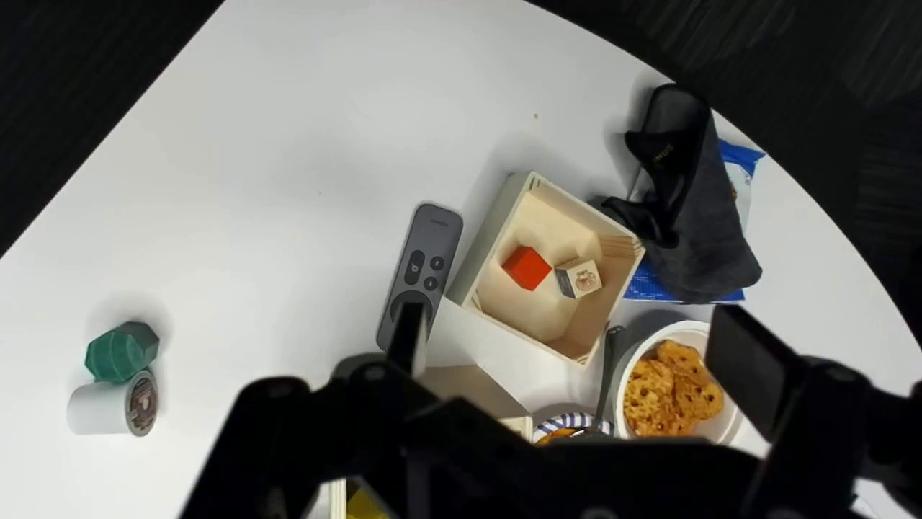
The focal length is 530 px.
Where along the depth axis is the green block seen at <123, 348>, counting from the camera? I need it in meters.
approx. 0.400 meters

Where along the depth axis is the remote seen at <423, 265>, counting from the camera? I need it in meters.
approx. 0.486 meters

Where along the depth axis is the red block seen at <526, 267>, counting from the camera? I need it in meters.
approx. 0.483 meters

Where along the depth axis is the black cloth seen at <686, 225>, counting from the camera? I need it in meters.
approx. 0.491 meters

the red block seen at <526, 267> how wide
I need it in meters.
approx. 0.036 meters

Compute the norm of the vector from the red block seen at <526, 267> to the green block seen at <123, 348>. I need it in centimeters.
approx. 33.1 centimeters

